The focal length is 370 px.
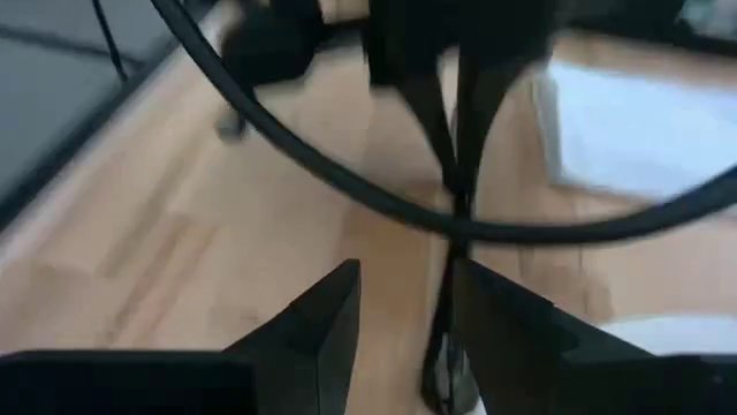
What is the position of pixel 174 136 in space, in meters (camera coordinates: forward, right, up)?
(0.200, -0.106, 0.040)

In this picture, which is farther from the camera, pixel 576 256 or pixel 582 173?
pixel 582 173

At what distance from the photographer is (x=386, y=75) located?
0.522ft

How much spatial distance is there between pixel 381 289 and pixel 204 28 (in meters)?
0.23

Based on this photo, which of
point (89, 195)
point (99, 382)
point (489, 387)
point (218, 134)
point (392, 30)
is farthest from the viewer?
point (218, 134)

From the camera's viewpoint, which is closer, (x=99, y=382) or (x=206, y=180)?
(x=99, y=382)

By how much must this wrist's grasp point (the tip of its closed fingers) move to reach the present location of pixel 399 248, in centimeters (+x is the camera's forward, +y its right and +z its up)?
(6.5, 0.3, 0.0)

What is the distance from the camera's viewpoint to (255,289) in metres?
0.15

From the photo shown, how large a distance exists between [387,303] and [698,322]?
5.60 inches

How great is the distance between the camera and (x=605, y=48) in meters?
0.31

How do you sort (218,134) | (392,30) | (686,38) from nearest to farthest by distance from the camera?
(392,30) < (218,134) < (686,38)

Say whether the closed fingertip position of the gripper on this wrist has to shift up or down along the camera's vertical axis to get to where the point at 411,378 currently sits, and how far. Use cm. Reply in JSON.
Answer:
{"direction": "down", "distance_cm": 4.5}

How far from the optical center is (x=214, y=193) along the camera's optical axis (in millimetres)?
181

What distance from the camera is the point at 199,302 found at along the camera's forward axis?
0.15m

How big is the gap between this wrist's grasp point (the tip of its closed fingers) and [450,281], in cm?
6.4

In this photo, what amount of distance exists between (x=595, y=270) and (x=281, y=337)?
17.2cm

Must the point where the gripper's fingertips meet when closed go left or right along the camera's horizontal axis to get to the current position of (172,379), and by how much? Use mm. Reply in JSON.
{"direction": "left", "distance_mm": 29}

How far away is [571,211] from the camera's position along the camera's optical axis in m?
0.20

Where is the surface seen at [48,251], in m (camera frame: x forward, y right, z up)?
(0.154, -0.135, -0.018)

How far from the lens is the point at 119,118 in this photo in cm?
20.4

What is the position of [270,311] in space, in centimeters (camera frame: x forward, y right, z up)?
(15.0, -4.1, -4.1)

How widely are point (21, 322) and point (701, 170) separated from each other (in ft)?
1.15

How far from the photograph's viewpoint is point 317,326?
0.06m

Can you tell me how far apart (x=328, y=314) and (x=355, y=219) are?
0.370 ft

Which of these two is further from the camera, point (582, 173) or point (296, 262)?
point (582, 173)

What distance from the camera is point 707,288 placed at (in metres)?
0.18

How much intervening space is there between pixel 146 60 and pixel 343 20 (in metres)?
0.15
